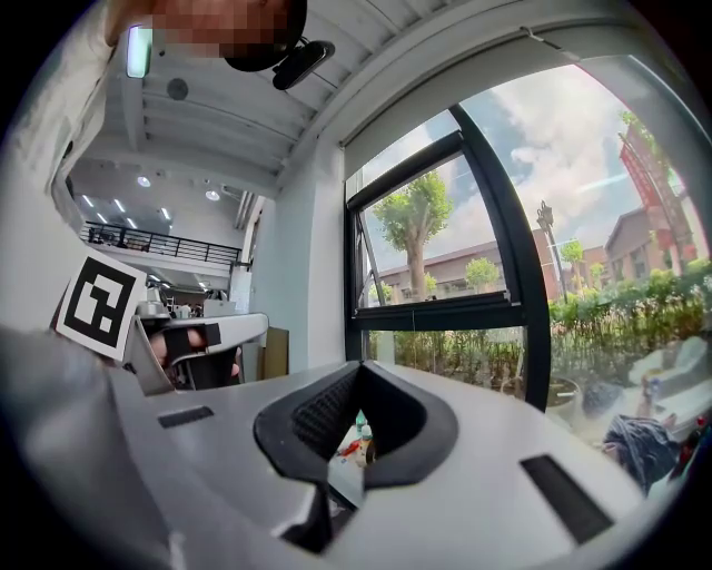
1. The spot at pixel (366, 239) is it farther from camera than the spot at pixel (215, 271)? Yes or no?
No.
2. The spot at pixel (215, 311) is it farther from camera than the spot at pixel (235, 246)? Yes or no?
No.
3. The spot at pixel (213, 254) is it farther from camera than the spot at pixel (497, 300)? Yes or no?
Yes.
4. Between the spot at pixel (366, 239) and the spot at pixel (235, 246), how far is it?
627 cm.
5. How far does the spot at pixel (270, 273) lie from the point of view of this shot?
156 cm.
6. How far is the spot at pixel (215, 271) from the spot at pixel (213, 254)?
62 cm.
